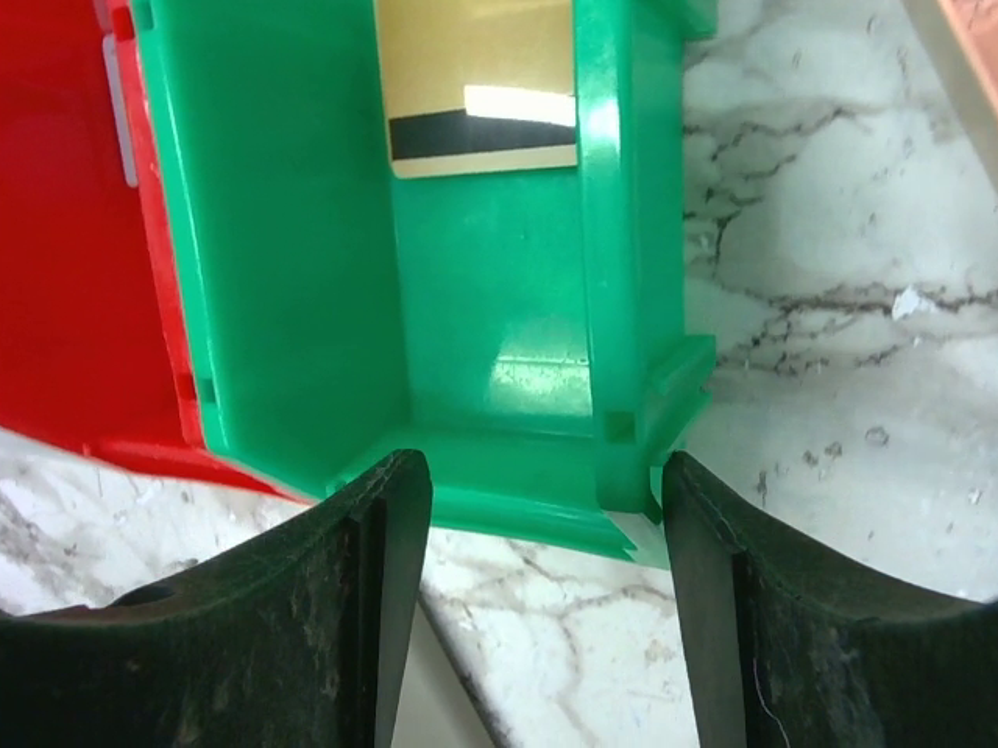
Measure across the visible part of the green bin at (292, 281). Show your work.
Real size ≈ 13.0 cm
Edge pixels: (180, 280), (685, 280)
Size in the image = 685 − 180 = 505 px
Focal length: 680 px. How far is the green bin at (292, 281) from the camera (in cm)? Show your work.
Distance = focal length × real size ÷ size in the image = 680 × 13.0 ÷ 505 = 17.5 cm
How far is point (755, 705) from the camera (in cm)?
7.4
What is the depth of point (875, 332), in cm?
18.0
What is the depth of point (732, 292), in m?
0.19
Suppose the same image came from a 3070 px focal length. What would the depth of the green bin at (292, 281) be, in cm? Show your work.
Distance = focal length × real size ÷ size in the image = 3070 × 13.0 ÷ 505 = 79.0 cm
